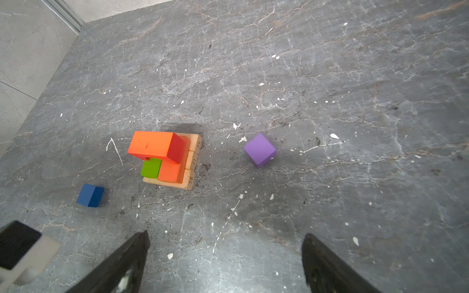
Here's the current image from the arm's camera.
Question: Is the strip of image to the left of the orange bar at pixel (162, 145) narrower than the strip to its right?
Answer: yes

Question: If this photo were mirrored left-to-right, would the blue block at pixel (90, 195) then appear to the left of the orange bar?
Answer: no

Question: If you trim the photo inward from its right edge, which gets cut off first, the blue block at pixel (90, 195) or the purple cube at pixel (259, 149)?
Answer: the purple cube

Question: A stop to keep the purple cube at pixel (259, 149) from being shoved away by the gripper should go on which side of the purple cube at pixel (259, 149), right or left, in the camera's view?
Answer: right

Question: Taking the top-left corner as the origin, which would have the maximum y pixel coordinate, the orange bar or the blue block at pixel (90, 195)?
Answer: the blue block

